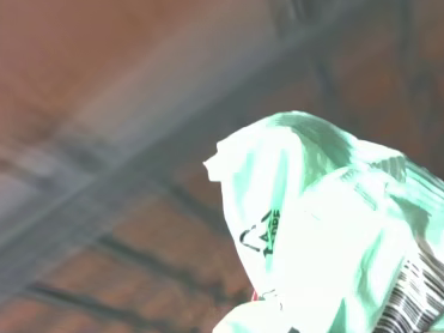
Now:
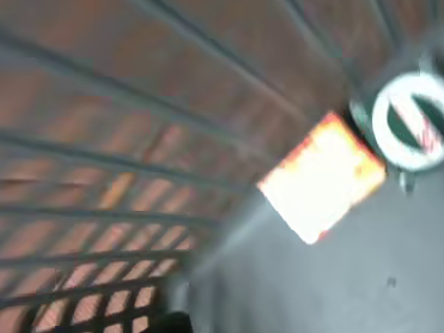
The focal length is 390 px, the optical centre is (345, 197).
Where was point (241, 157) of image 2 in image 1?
hidden
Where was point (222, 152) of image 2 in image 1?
hidden
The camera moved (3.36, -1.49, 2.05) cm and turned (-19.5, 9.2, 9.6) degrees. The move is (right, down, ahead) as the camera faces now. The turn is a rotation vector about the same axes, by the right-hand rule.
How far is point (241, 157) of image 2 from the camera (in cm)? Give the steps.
Match in image 1: hidden, so can't triangulate
Estimated depth ≈ 23.6 cm
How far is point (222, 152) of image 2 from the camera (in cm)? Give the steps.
Match in image 1: hidden, so can't triangulate
Estimated depth ≈ 21.9 cm
